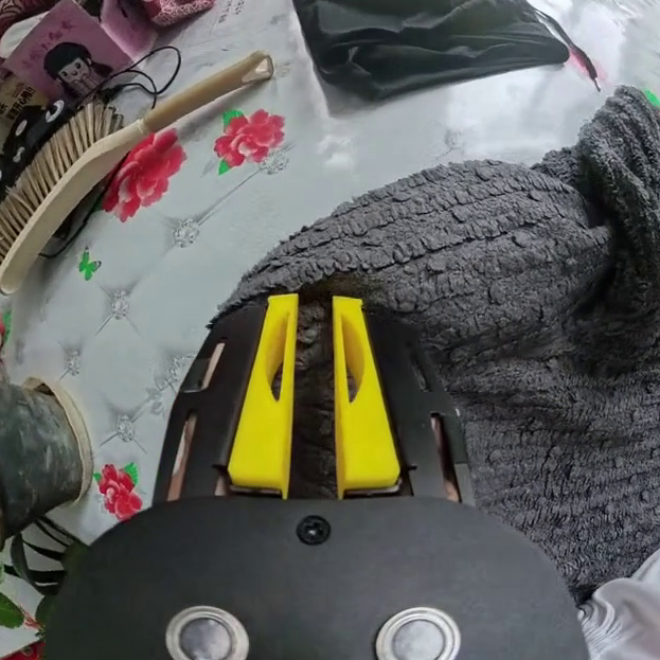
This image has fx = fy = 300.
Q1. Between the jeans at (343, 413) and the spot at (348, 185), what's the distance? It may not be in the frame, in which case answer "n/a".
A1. n/a

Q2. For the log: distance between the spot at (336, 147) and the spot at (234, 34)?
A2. 325 mm

